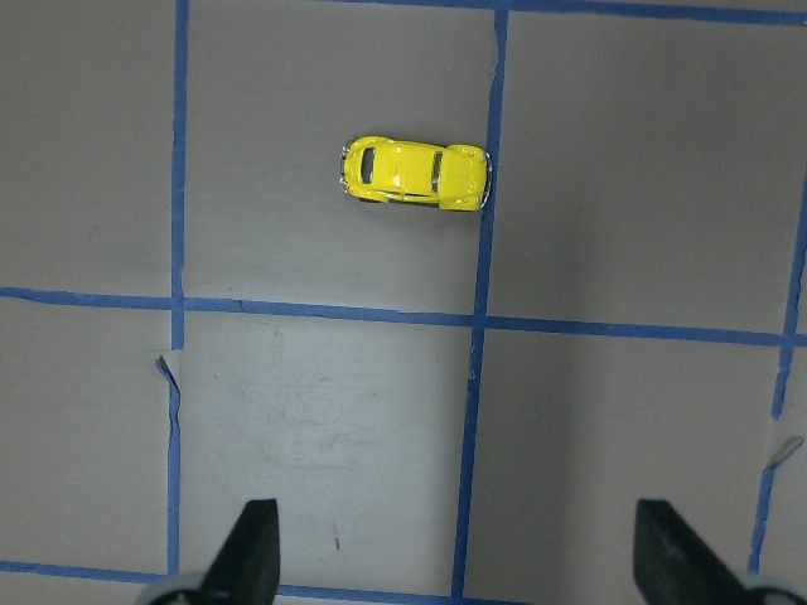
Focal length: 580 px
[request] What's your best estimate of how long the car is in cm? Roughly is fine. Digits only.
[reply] 11
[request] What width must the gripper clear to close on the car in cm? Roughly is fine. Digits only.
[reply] 4
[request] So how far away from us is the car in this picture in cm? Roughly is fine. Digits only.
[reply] 42
